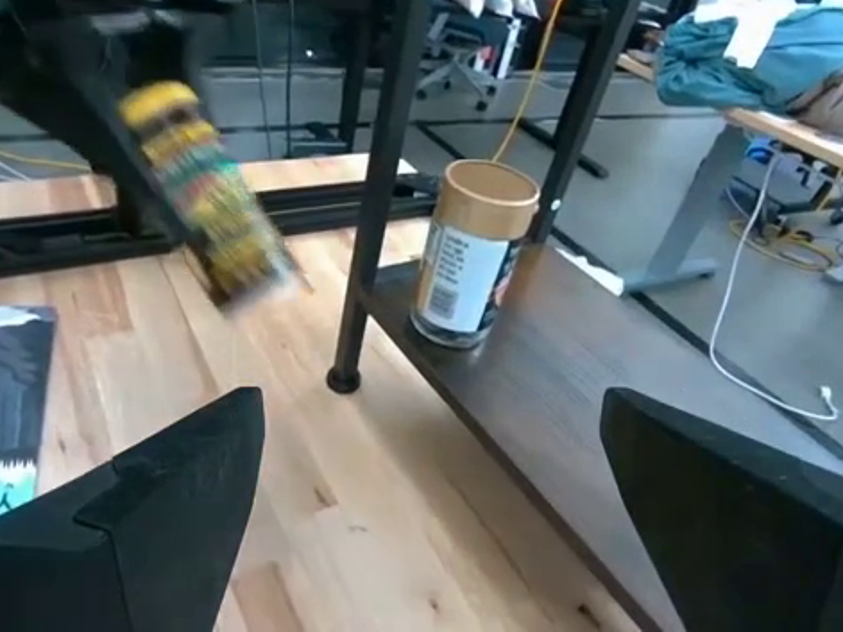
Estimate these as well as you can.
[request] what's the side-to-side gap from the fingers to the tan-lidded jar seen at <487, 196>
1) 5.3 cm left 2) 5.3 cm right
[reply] 2
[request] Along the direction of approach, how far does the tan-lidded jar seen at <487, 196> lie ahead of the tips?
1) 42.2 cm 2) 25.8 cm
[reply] 2
